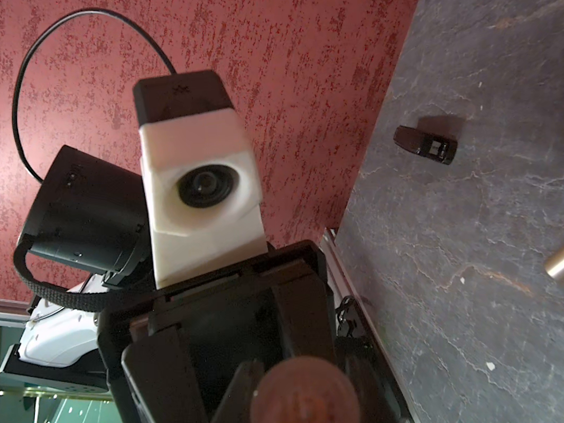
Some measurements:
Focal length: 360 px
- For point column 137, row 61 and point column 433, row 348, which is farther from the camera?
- Given point column 137, row 61 and point column 433, row 348, the farther one from the lens is point column 137, row 61.
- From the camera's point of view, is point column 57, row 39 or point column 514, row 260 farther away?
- Of point column 514, row 260 and point column 57, row 39, the one farther from the camera is point column 57, row 39.
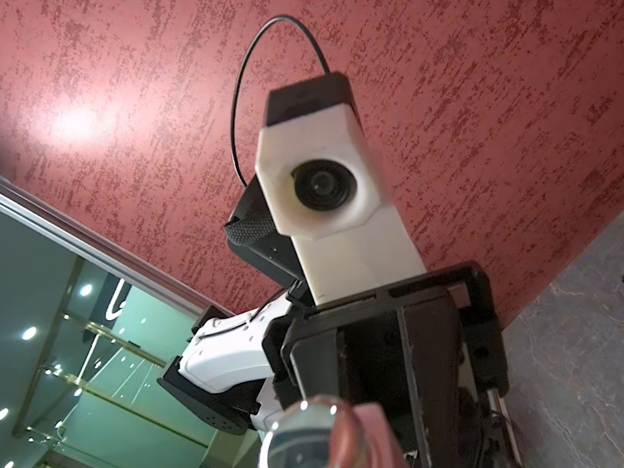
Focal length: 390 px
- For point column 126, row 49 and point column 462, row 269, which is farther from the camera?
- Given point column 126, row 49 and point column 462, row 269, the farther one from the lens is point column 126, row 49.
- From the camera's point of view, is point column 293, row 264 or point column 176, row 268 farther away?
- Of point column 176, row 268 and point column 293, row 264, the one farther from the camera is point column 176, row 268.
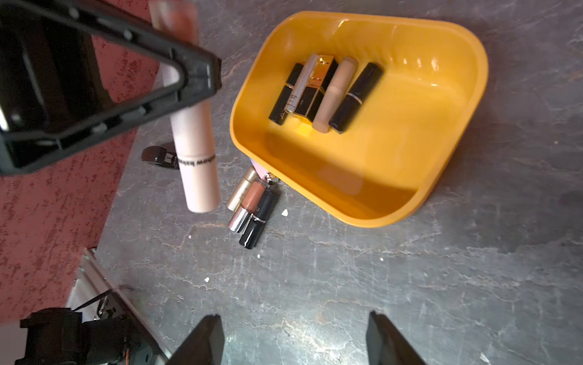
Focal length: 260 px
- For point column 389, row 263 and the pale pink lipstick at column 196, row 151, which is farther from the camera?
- Given point column 389, row 263 and the pale pink lipstick at column 196, row 151, the farther one from the lens is point column 389, row 263.
